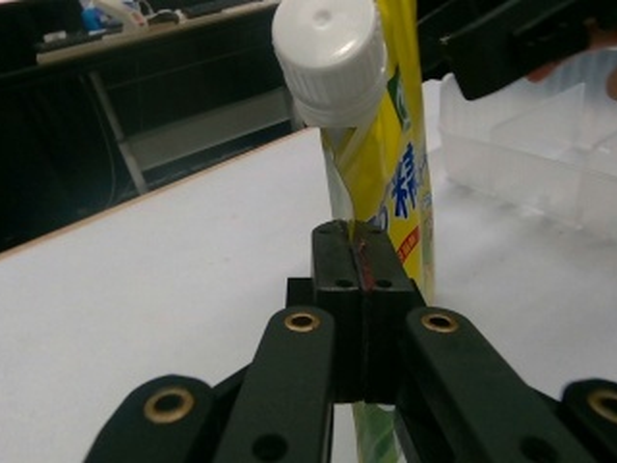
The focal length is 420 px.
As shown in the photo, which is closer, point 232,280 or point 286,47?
point 286,47

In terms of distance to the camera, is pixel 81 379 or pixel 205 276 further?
pixel 205 276

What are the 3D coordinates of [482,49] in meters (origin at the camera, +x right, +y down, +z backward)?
(0.063, -0.066, -0.151)

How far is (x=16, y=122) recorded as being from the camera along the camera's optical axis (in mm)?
1384

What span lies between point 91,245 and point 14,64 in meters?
1.293

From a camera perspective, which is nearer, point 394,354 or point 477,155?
point 394,354

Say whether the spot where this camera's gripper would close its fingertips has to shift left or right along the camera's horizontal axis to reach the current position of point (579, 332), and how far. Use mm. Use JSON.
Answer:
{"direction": "right", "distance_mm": 146}

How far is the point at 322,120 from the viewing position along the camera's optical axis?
0.323 ft

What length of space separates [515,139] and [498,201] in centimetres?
5.3

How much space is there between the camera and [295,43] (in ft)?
0.289

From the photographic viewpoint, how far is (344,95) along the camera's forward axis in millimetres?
91

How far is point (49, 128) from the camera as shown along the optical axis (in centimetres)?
150.7

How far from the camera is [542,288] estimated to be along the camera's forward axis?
0.270 m

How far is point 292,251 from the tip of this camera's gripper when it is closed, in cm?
23.6

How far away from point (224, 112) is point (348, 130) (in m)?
1.695

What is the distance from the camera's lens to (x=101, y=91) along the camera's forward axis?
57.49 inches

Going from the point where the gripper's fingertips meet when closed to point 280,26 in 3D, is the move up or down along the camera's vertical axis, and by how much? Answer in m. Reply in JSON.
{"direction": "up", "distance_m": 0.051}

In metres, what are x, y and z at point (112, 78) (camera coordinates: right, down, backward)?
(-0.699, -0.548, -1.473)

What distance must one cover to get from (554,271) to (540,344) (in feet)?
0.219

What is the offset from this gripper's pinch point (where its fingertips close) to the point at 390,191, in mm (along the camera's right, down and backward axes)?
(16, -18, -14)

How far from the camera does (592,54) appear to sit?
0.359 m

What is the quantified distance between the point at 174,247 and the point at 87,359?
0.127 metres

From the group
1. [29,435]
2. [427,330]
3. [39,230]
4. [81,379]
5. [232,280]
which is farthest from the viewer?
[39,230]

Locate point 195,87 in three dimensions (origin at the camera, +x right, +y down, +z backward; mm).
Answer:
(-439, -559, -1614)

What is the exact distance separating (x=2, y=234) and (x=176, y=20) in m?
1.151

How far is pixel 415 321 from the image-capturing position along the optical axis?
0.072m

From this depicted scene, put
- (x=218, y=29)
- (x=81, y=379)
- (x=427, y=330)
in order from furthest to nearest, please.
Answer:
(x=218, y=29)
(x=81, y=379)
(x=427, y=330)
